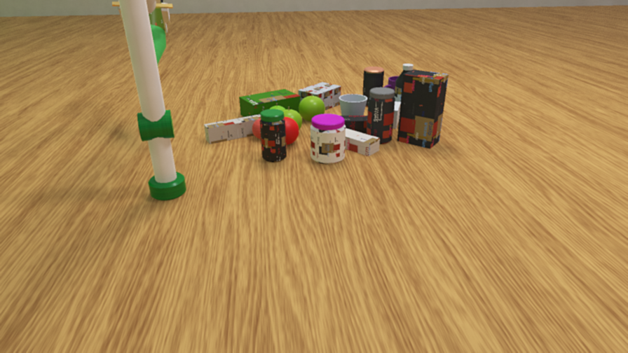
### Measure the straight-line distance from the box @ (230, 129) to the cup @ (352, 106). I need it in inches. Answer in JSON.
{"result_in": 13.8}

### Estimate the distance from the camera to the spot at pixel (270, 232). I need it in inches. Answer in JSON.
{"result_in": 29.7}

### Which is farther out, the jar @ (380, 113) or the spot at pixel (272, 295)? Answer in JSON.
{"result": "jar @ (380, 113)"}

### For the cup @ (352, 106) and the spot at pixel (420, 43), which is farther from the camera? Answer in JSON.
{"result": "spot at pixel (420, 43)"}

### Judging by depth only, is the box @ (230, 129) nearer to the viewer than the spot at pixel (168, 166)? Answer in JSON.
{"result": false}

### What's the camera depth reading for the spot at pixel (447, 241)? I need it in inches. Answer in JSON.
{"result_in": 28.7}

